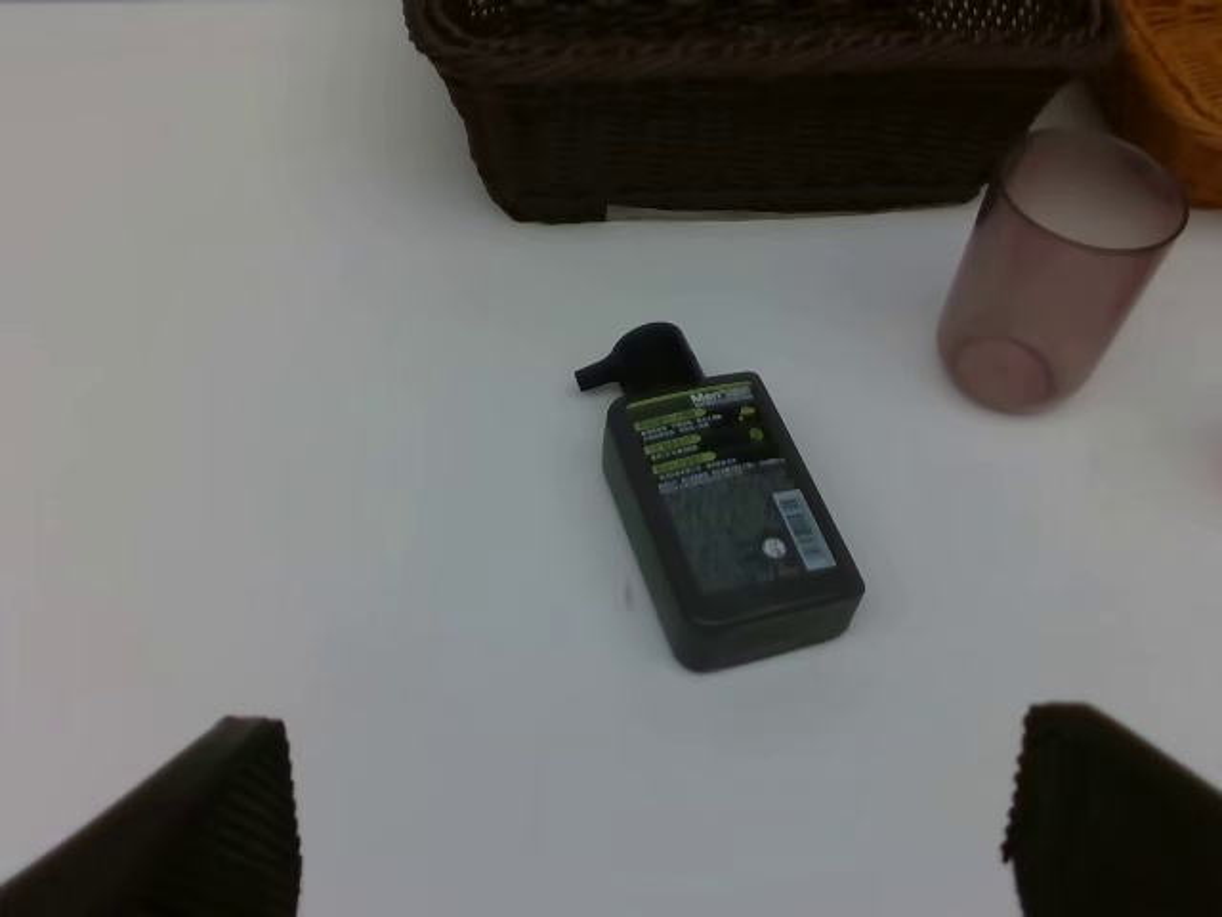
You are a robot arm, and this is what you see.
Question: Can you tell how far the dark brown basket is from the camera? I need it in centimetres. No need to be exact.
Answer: 48 centimetres

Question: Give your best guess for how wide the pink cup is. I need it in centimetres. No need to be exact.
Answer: 6 centimetres

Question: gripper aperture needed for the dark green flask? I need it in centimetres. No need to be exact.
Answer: 7 centimetres

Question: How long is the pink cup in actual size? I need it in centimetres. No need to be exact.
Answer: 11 centimetres

